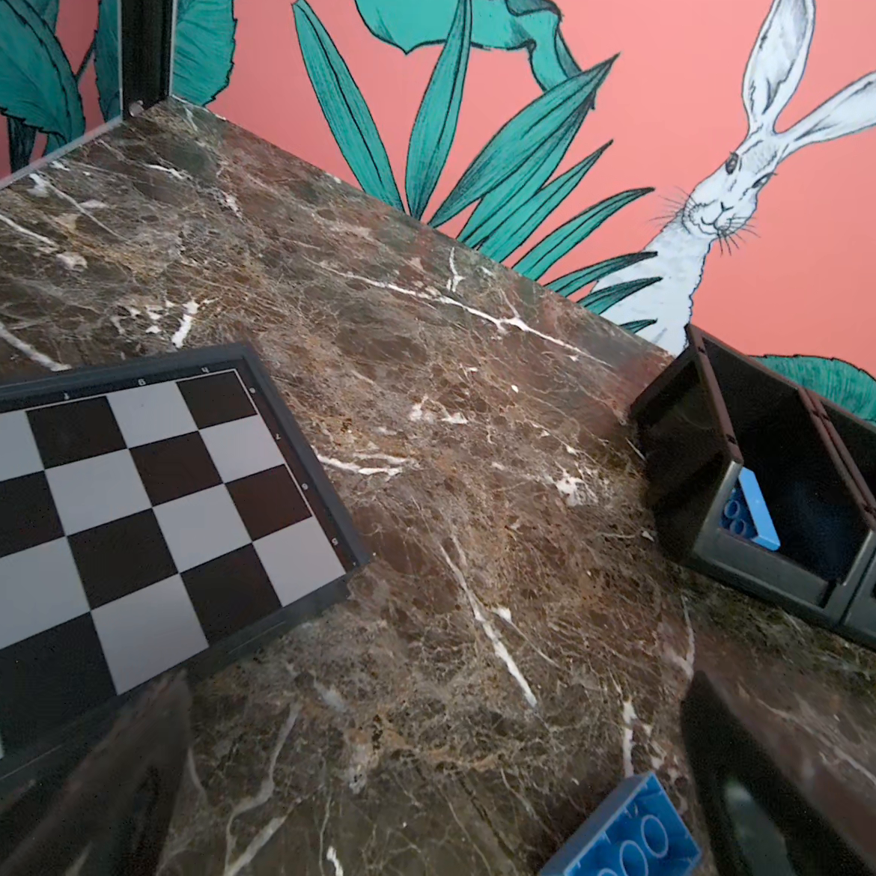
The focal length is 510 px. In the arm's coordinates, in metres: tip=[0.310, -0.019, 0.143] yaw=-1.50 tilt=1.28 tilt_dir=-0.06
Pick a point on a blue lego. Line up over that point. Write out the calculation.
Blue lego: at (632, 840)
Going straight down, the gripper lands at: (274, 823)
Gap right in the image ≈ 0.141 m
Gap up in the image ≈ -0.001 m
Image right, in the arm's axes = (cos(yaw), sin(yaw)) = (cos(-1.50), sin(-1.50)) = (0.071, -0.997)
Image up, in the arm's axes = (-sin(yaw), cos(yaw)) = (0.997, 0.071)
Move = gap right × image right + gap up × image up = 0.141 × (0.071, -0.997) + (-0.001) × (0.997, 0.071) = (0.009, -0.141) m
Target = tip + move = (0.310, -0.019) + (0.009, -0.141) = (0.319, -0.160) m
Length of the move = √(0.009² + (-0.141)²) = 0.141 m
Already lined up (within 0.02 m)? 0.141 ≥ 0.02, so no
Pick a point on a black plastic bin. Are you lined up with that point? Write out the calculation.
Black plastic bin: at (722, 415)
Going straight down, the gripper lands at: (274, 823)
Gap right in the image ≈ 0.232 m
Gap up in the image ≈ 0.200 m
Image right, in the arm's axes = (cos(yaw), sin(yaw)) = (cos(-1.50), sin(-1.50)) = (0.071, -0.997)
Image up, in the arm's axes = (-sin(yaw), cos(yaw)) = (0.997, 0.071)
Move = gap right × image right + gap up × image up = 0.232 × (0.071, -0.997) + 0.200 × (0.997, 0.071) = (0.216, -0.217) m
Target = tip + move = (0.310, -0.019) + (0.216, -0.217) = (0.526, -0.236) m
Length of the move = √(0.216² + (-0.217)²) = 0.306 m
Lined up (within 0.02 m)? 0.306 ≥ 0.02, so no
